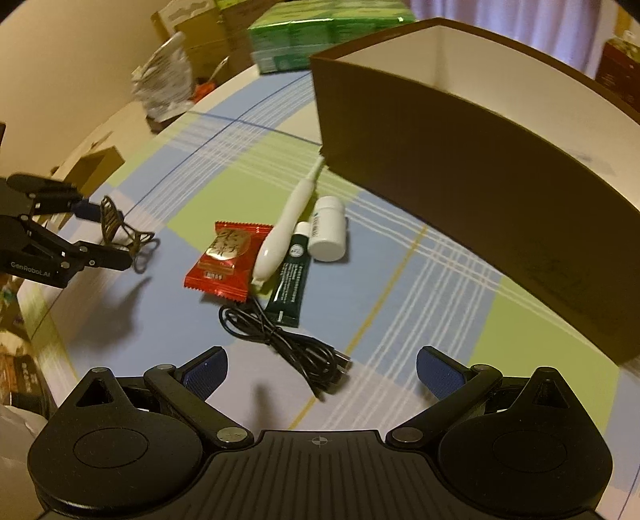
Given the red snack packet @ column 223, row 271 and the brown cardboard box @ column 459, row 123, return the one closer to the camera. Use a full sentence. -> Of the red snack packet @ column 223, row 271 and the brown cardboard box @ column 459, row 123, nearest the camera position is the brown cardboard box.
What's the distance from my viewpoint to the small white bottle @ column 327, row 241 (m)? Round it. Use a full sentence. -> The estimated depth of the small white bottle @ column 327, row 241 from the camera is 0.21 meters.
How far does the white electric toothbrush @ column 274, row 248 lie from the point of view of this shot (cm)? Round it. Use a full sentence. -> The z-distance from the camera to the white electric toothbrush @ column 274, row 248 is 21 centimeters.
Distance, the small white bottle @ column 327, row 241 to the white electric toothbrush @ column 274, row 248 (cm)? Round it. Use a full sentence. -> As the crow flies, the small white bottle @ column 327, row 241 to the white electric toothbrush @ column 274, row 248 is 4 centimeters.
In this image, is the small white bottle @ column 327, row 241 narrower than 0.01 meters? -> nope
